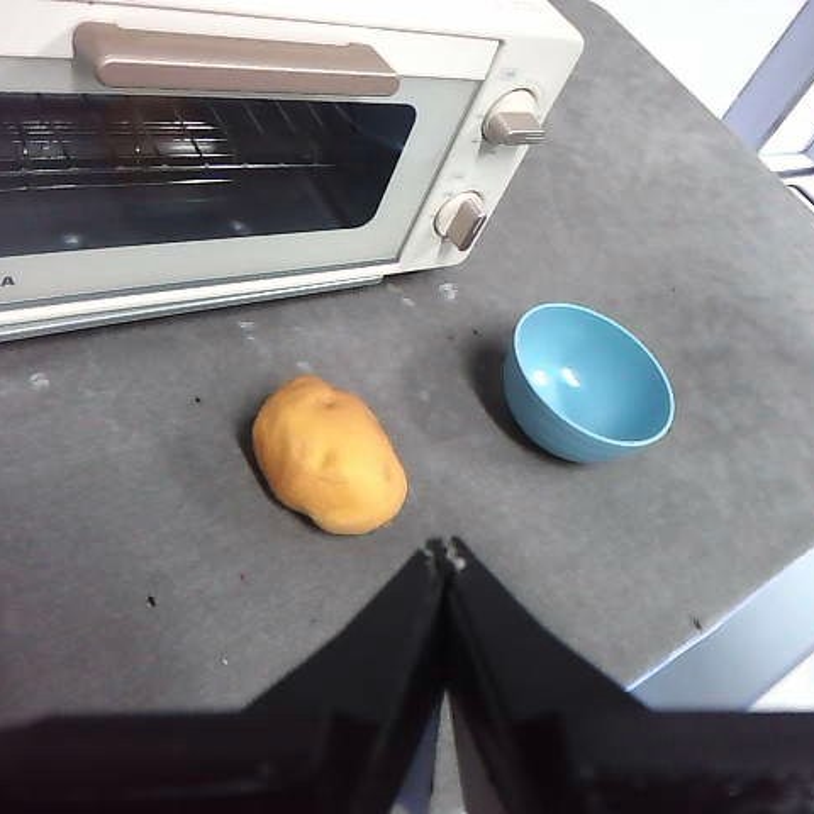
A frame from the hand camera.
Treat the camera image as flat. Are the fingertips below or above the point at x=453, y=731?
above

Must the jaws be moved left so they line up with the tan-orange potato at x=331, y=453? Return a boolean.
true

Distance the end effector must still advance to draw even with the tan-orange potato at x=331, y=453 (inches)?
10.1 inches

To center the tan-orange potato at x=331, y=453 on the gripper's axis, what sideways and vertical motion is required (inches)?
2.3 inches to the left, then 3.5 inches down

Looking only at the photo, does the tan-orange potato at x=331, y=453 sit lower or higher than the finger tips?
higher

